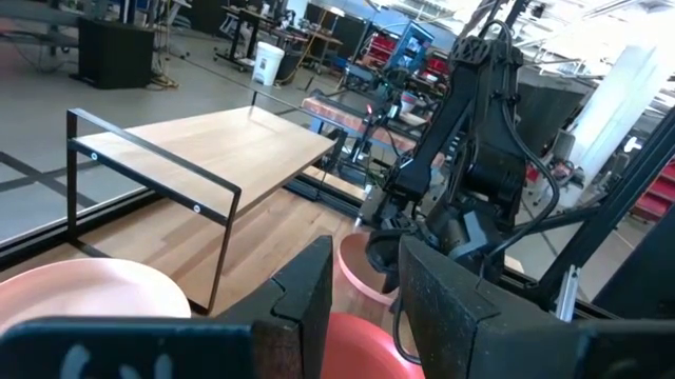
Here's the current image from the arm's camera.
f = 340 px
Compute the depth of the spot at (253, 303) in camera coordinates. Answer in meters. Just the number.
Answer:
0.064
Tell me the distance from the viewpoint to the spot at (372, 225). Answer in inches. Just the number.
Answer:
29.4
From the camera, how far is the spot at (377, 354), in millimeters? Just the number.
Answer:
432
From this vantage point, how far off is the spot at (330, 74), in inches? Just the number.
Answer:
192.7
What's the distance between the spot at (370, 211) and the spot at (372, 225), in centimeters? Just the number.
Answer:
3.5
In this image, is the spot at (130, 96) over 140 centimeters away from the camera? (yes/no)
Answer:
yes
